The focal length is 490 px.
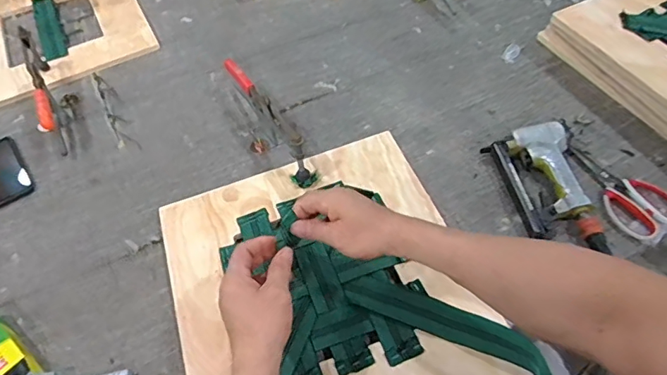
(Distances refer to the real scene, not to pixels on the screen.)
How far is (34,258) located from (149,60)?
475 millimetres

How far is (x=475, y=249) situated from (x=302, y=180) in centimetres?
35.1

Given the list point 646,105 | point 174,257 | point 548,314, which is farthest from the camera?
point 646,105

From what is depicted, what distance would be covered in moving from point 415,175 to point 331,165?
13.8 centimetres

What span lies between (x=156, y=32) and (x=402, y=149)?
646 mm

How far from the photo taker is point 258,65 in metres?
1.001

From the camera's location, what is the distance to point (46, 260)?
74.7cm

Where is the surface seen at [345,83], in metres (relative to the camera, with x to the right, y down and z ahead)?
(0.023, -0.204, 0.953)

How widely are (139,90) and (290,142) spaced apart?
436mm

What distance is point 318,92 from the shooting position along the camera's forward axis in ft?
3.089

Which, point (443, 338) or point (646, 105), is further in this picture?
point (646, 105)

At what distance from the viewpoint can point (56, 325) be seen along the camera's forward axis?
68.1 centimetres

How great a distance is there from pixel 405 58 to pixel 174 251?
592 millimetres

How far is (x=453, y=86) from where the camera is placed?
933 mm

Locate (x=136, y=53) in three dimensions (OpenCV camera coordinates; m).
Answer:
(-0.420, -0.286, 1.035)

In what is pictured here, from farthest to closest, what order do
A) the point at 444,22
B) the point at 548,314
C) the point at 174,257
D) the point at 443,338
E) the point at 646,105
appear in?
1. the point at 444,22
2. the point at 646,105
3. the point at 174,257
4. the point at 443,338
5. the point at 548,314

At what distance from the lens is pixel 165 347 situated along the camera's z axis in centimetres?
65.0

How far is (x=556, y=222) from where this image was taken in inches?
28.85

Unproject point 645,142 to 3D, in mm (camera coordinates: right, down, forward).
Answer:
(523, -75, 816)

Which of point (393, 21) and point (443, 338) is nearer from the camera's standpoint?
point (443, 338)

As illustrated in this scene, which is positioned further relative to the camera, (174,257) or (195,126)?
(195,126)

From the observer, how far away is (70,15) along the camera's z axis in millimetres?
1158

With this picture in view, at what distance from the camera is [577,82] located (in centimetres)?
92.0
